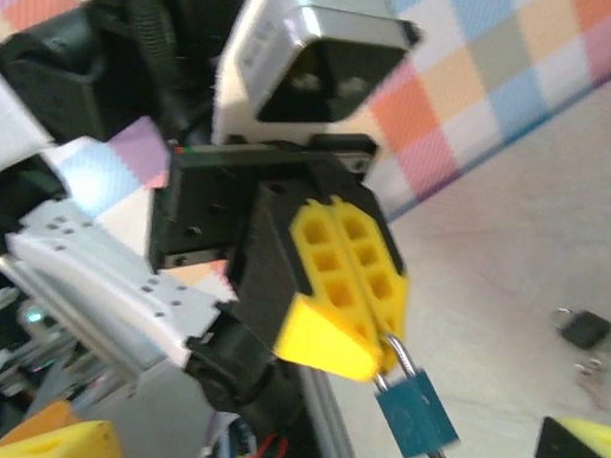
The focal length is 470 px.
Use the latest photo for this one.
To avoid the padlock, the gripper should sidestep left.
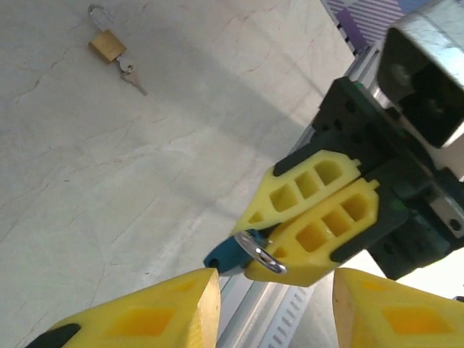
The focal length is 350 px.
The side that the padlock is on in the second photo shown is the left.
